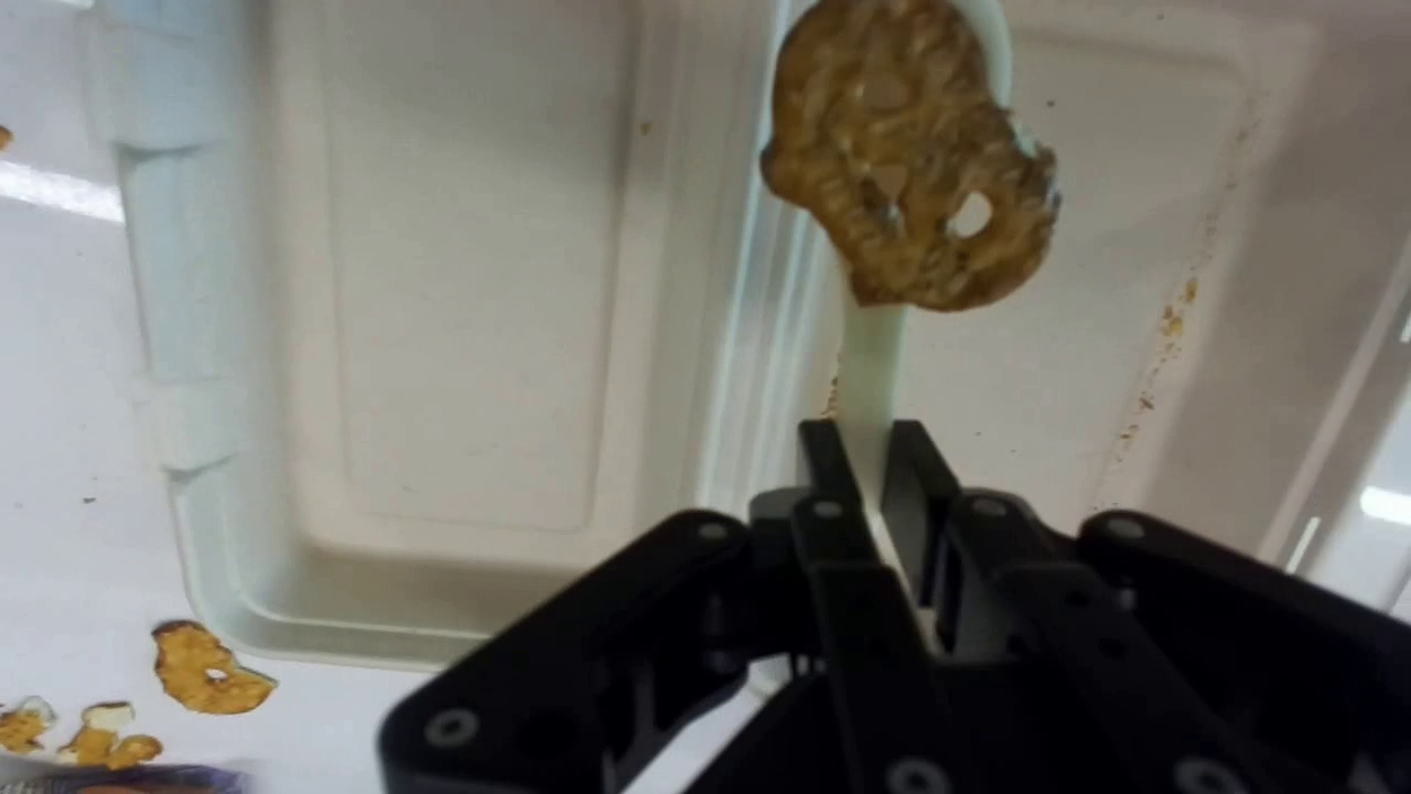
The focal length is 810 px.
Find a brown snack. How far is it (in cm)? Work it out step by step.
Position in the image: (925, 142)
Opposite edges: (811, 212), (994, 96)
Size in the image = sqrt((994 - 811)^2 + (212 - 96)^2) = 217 px
Real size: about 3.5 cm
Depth = focal length * real size / size in the image = 810 * 3.5 / 217 = 13.1 cm
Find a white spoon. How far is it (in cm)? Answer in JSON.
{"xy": [871, 375], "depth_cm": 16.3}
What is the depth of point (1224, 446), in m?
0.25
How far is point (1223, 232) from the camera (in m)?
0.23
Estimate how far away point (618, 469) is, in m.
0.26
